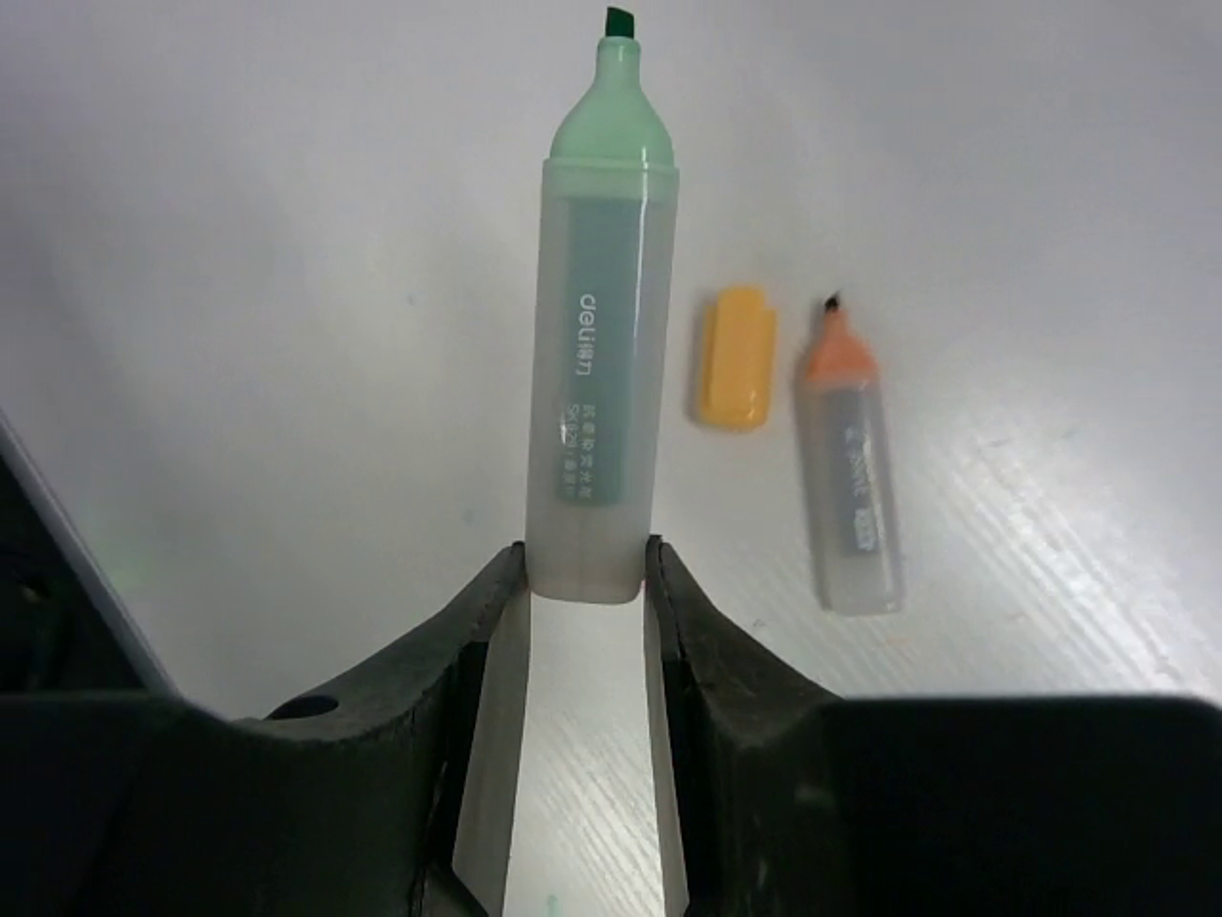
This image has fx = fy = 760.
Q1. To grasp the orange marker, what opening width is needed? Report lengths in m. Roughly is fine.
A1. 0.03

Q2. Which is bigger, really: the orange marker or the short yellow eraser?
A2. orange marker

Q3. How far does the short yellow eraser lie from the point of view of this shot? Report lengths in m. Roughly is fine.
A3. 0.24

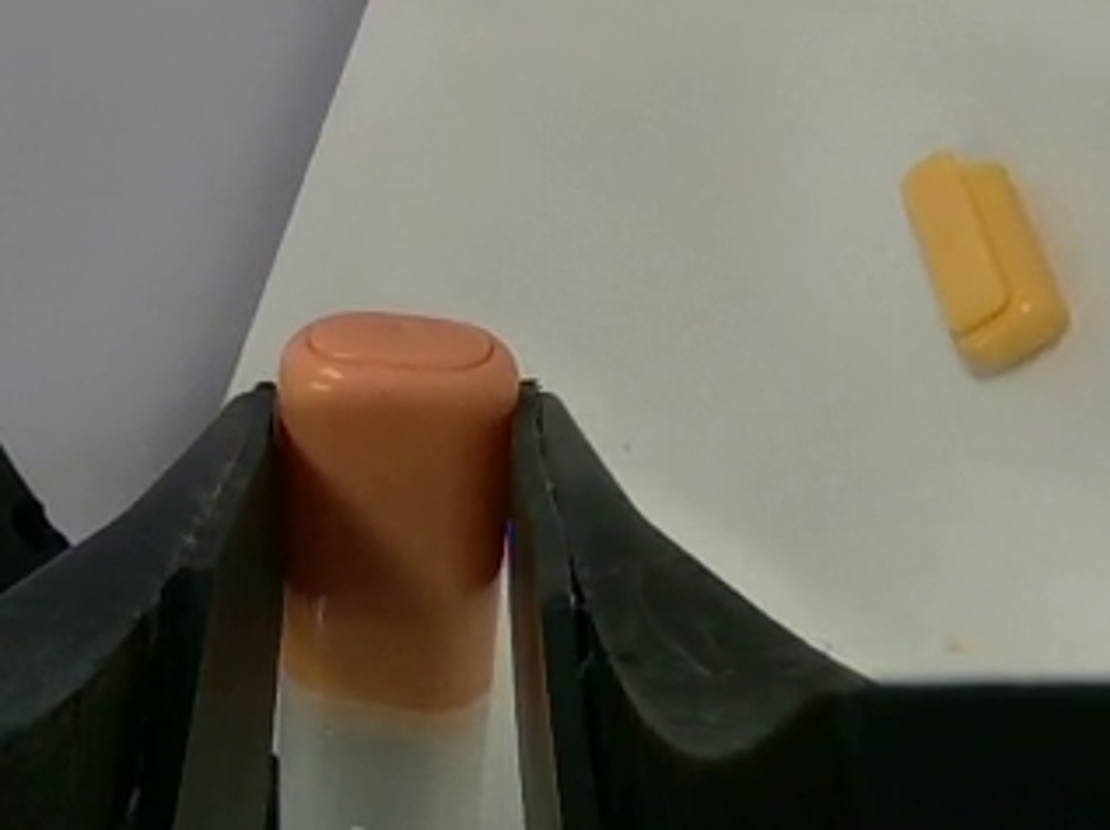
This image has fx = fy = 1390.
Q4. To grasp the small yellow eraser, what opening width is needed? Report lengths in m. Roughly is fine.
A4. 0.02

Q5. How far does the orange cap lie from the point of view of this shot? Report lengths in m. Roughly is fine.
A5. 0.13

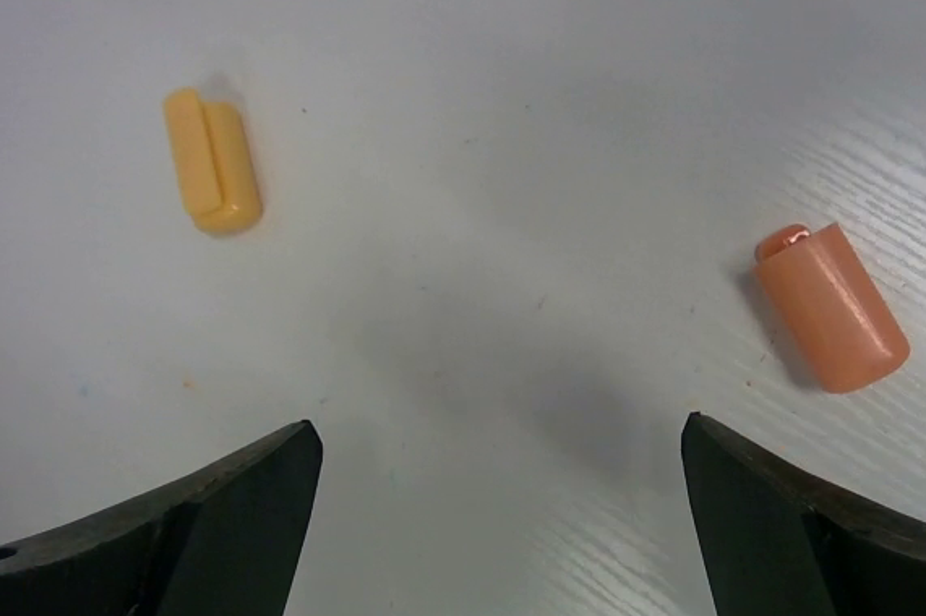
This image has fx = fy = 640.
Q6. How far does the orange cap at x=831, y=307 lie from the point of view of this shot? Report lengths in m. Roughly is fine.
A6. 0.16

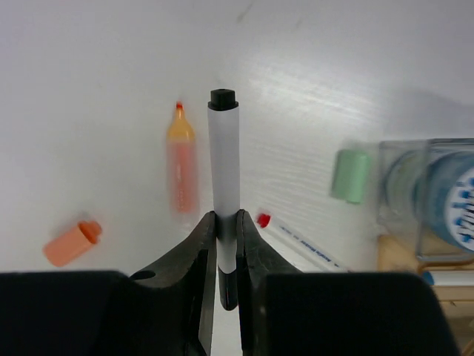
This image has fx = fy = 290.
Q7. How far does the divided tray lie from the point of view of this shot? Report lengths in m. Roughly is fine.
A7. 0.24

